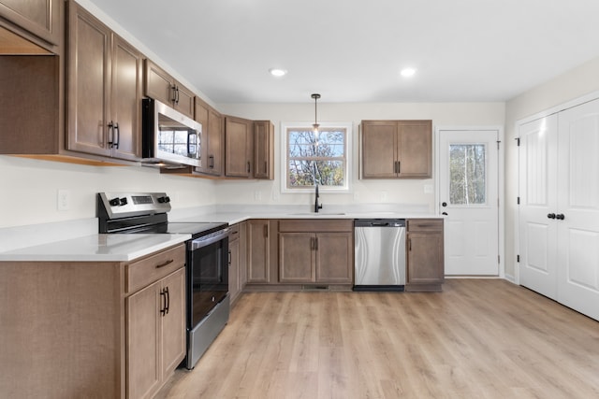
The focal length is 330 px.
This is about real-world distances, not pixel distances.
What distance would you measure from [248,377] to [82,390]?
3.02 ft

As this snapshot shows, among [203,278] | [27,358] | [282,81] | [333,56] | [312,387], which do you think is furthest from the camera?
[282,81]

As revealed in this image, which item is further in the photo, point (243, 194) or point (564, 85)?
point (243, 194)

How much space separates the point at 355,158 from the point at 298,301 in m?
2.08

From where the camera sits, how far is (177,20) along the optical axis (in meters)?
2.37

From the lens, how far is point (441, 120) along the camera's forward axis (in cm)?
445

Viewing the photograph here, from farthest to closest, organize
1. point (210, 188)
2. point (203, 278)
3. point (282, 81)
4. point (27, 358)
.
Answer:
1. point (210, 188)
2. point (282, 81)
3. point (203, 278)
4. point (27, 358)

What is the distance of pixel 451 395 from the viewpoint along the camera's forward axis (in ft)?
6.13

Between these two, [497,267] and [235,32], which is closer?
[235,32]

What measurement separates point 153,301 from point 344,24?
2.26 metres

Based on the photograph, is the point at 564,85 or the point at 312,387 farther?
the point at 564,85

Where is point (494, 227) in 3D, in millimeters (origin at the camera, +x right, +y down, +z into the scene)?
(2630, 378, 4383)

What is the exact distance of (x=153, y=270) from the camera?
67.7 inches

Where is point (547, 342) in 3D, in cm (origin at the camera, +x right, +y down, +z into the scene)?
(193, 111, 253)

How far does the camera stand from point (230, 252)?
3230mm

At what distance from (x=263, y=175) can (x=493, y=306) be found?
2.95 metres

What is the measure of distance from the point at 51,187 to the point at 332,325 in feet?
7.56

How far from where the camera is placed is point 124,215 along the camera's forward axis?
242cm

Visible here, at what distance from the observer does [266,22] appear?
7.86 ft

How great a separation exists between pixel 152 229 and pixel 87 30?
1.45m

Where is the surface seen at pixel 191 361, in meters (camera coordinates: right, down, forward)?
(-0.71, 1.07, 2.14)

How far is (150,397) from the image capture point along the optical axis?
1.71 metres

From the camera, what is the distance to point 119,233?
2309mm
